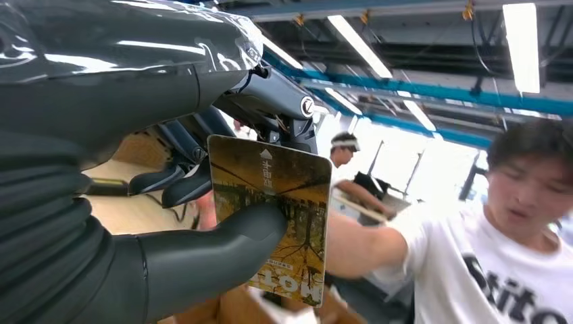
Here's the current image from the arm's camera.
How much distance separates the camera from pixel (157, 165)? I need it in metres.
1.13
